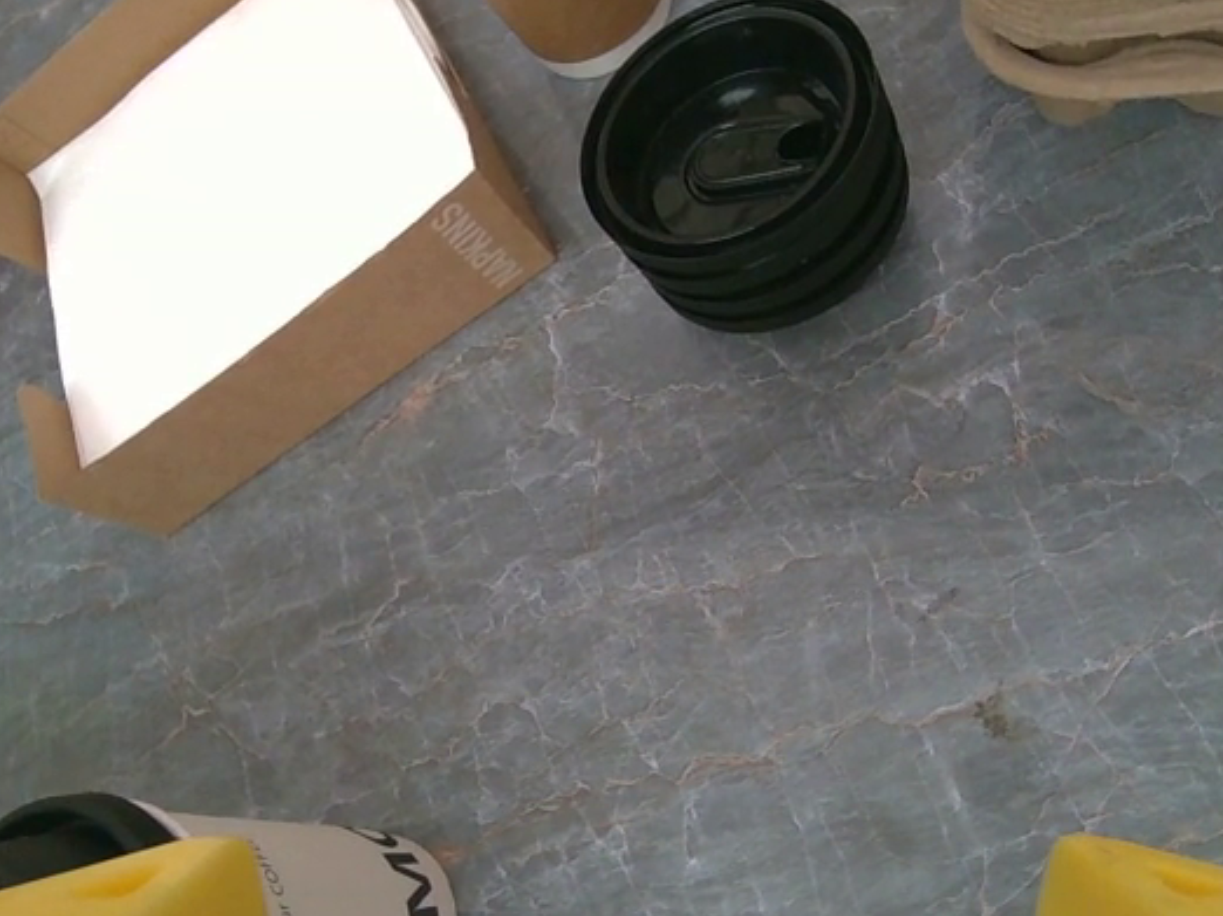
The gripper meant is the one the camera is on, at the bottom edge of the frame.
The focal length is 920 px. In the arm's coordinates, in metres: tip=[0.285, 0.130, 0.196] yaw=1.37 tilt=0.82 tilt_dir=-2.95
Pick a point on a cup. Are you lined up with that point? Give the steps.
Cup: pixel (582, 26)
Where the gripper would land if lowered straight down: (898, 830)
Offset right in the image ~ -0.088 m
Offset up in the image ~ 0.283 m
Image right, in the arm's axes = (cos(yaw), sin(yaw)) = (cos(1.37), sin(1.37)) = (0.199, 0.980)
Image up, in the arm's axes = (-sin(yaw), cos(yaw)) = (-0.980, 0.199)
Move = offset right * image right + offset up * image up = -0.088 * (0.199, 0.980) + 0.283 * (-0.980, 0.199) = (-0.295, -0.030) m
Goal = tip + move = (0.285, 0.130) + (-0.295, -0.030) = (-0.010, 0.100) m
Distance to move = sqrt((-0.295)**2 + (-0.030)**2) = 0.297 m
Lined up (within 0.02 m)? 0.297 >= 0.02, so no
